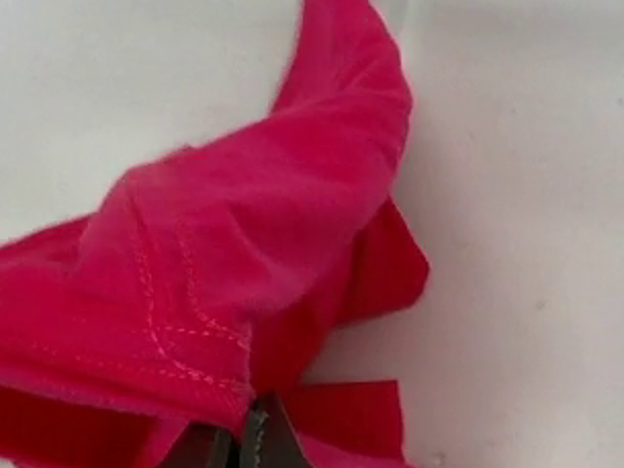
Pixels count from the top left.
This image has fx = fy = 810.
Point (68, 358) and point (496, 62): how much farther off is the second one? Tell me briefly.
Close to 9.7 in.
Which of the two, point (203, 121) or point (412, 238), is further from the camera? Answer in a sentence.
It would be point (203, 121).
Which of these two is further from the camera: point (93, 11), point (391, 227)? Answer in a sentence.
My answer is point (93, 11).
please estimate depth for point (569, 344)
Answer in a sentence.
It's 13.7 in away.
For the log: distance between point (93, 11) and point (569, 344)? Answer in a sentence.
I'd say 13.8 in.
